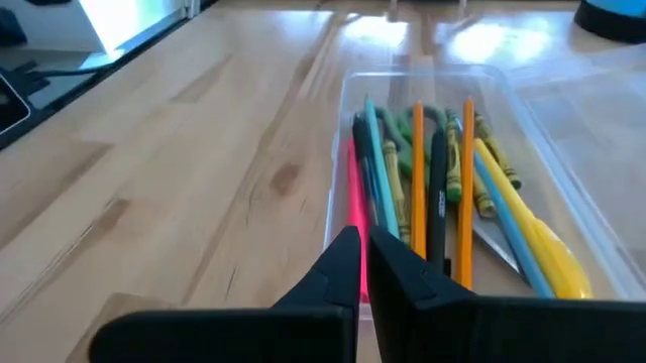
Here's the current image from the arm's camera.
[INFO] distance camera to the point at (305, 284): 0.066 m
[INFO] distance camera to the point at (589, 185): 0.228 m
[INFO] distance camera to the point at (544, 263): 0.162 m
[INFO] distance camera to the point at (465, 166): 0.214 m
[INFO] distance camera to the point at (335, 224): 0.211 m
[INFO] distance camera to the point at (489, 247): 0.184 m
